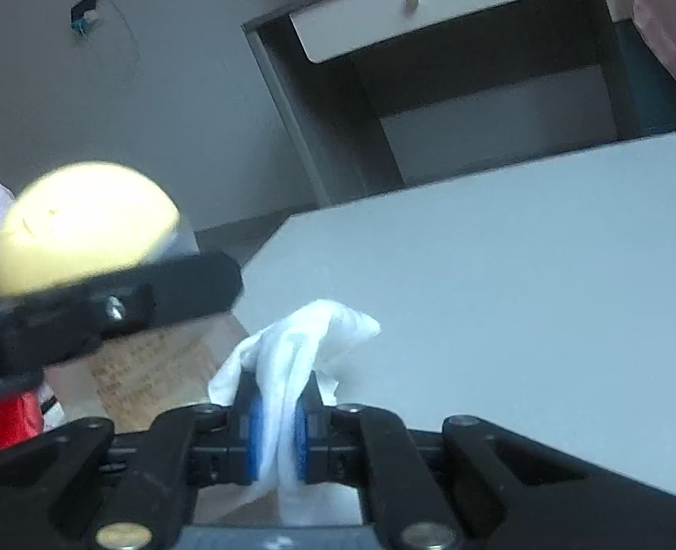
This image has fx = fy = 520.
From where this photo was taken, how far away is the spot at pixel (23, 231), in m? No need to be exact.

0.13 metres.

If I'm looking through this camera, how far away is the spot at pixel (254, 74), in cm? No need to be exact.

174 centimetres.

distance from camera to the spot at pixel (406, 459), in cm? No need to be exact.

8 centimetres.

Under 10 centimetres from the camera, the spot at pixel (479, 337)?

No.

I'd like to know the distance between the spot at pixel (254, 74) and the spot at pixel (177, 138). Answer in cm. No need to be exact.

44 centimetres.

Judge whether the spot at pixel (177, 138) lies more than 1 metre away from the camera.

Yes.

